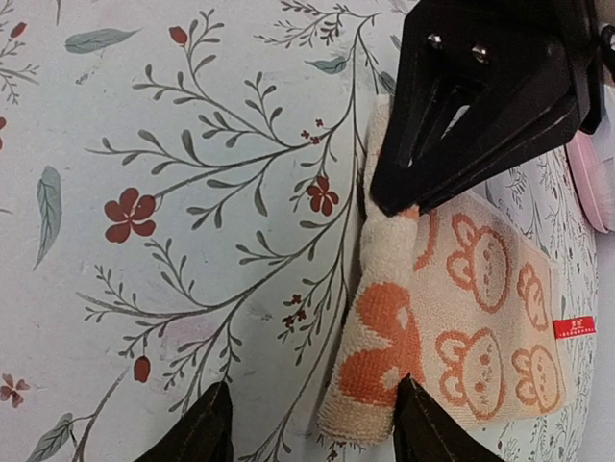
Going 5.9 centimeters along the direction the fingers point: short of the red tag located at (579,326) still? yes
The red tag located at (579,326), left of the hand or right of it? right
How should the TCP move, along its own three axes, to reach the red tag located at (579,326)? right by 21.3 centimeters, then down by 6.3 centimeters, then forward by 7.5 centimeters
